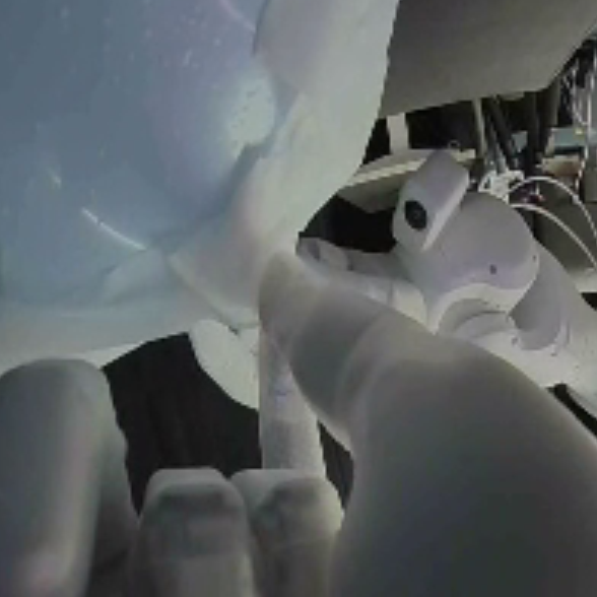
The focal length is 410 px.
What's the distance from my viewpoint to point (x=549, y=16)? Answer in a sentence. I'd say 14.0 inches.
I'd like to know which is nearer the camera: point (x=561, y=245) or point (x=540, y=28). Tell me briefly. point (x=540, y=28)
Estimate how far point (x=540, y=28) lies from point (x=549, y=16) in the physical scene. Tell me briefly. Just about 1.2 inches.
